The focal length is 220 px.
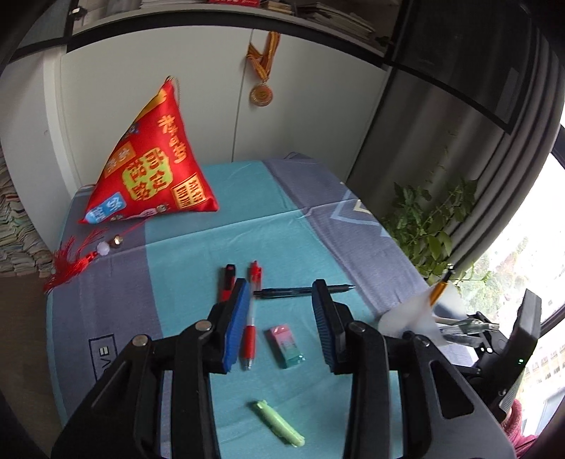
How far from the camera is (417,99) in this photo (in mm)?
582

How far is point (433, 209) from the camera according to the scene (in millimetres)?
615

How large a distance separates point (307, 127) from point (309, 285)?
1.893 feet

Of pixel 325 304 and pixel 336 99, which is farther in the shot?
pixel 336 99

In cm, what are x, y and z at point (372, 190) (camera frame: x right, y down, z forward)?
(39.8, -18.1, 90.3)

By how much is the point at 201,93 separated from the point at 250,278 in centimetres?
48.8

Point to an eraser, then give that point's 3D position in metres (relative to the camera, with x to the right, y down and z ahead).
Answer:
[285, 342], at (0.002, 0.118, 0.208)

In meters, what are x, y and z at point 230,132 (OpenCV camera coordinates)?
(-0.157, -0.289, 0.580)

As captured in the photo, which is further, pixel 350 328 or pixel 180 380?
pixel 350 328

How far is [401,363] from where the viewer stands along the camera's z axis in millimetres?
64

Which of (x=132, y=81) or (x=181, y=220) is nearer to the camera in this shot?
(x=181, y=220)

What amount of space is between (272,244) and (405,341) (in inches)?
9.75

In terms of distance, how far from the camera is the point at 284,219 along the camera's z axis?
0.346 metres

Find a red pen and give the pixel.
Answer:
[251,318]

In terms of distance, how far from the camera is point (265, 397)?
0.555ft

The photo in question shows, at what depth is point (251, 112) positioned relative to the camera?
1.821ft

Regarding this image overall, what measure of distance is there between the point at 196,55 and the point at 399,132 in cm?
75.3

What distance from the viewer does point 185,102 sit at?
17.75 inches

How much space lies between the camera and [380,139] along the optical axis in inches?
31.28
